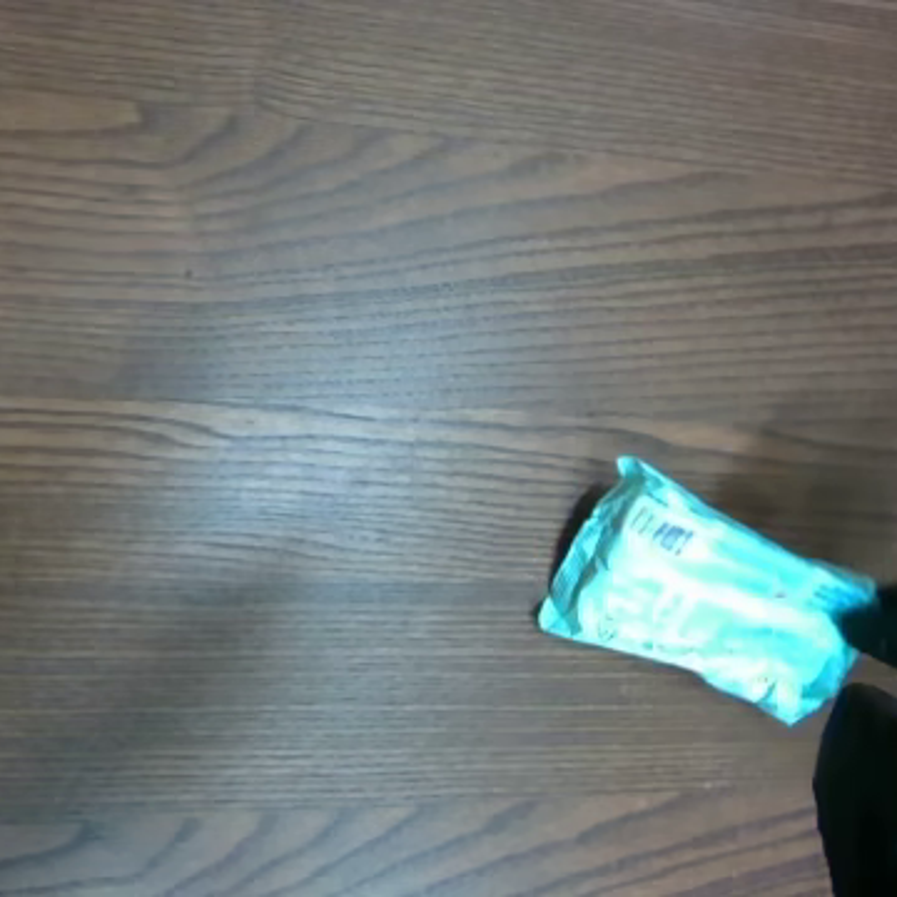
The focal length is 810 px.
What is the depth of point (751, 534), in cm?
32.4
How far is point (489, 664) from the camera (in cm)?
34.2
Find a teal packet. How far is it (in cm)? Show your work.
Location: (678, 589)
Edges: (577, 538), (844, 672)
Size in pixels = √((844 − 577)² + (672 − 538)²) = 299 px
Actual size ≈ 12.6 cm
Depth = focal length × actual size ÷ size in pixels = 810 × 12.6 ÷ 299 = 34.1 cm
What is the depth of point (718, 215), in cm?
37.6
